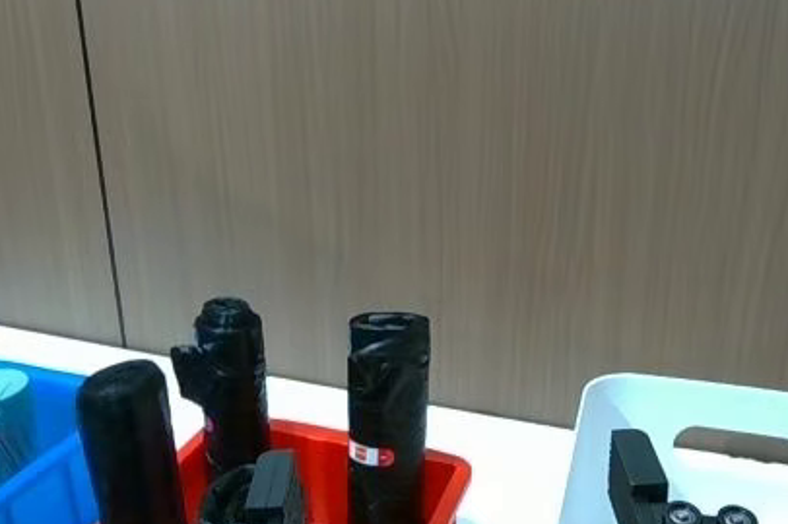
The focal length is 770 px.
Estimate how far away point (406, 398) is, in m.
0.420
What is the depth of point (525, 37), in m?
0.541
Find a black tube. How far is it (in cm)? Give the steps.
Position in the image: (391, 344)
Edges: (350, 451), (421, 454)
Size in the image = sqrt((421 - 350)^2 + (454 - 451)^2) = 71 px
True size ≈ 4.0 cm
Depth = focal length * true size / size in the image = 770 * 4.0 / 71 = 43.4 cm
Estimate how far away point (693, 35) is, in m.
0.506
